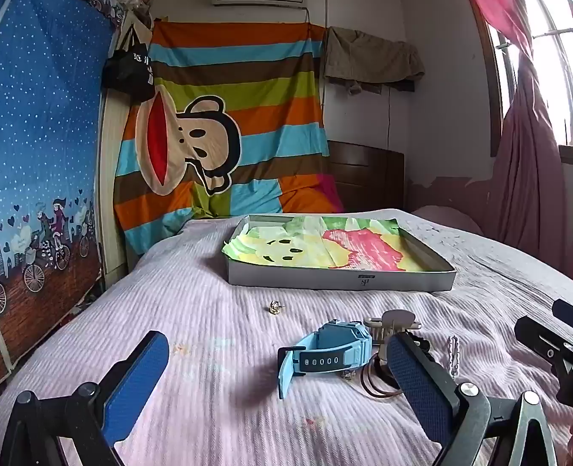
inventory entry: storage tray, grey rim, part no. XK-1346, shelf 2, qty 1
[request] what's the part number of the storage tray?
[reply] the part number is XK-1346.
[request] Which is farther away in this picture, the spot at 325,355 or the surface at 434,221? Answer in a sentence.
[reply] Comparing the spot at 325,355 with the surface at 434,221, the object at greater depth is the surface at 434,221.
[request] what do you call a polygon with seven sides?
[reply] a heptagon
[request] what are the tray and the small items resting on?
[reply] they're on a bed with a pale, striped cover.
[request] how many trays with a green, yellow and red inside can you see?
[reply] there's just one.
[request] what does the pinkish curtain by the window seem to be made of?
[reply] it looks like it's made of fabric.
